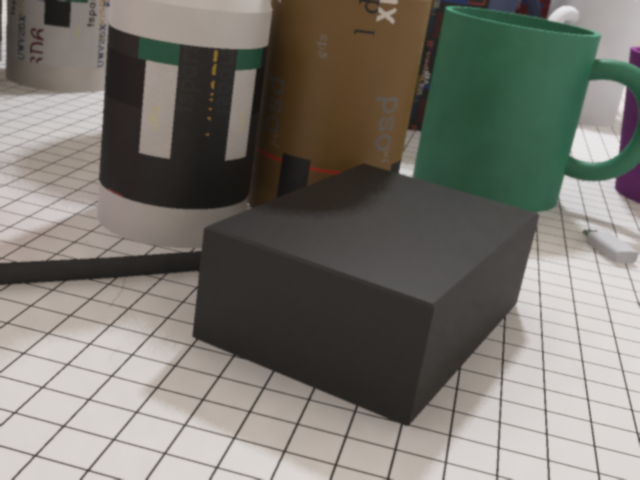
depth margin the plug at (611, 246) over point (229, 257):
13.4 cm
point (361, 75) distance from viewpoint:
30.9 cm
the box at (363, 285) distance to camera:
21.6 cm
point (472, 0) or the mug at (514, 107) farther away:
point (472, 0)
point (419, 185) distance to camera:
30.4 cm
the plug at (611, 246) to the mug at (514, 107) straight line:
7.8 cm
point (294, 21) depth from viewpoint:
30.9 cm
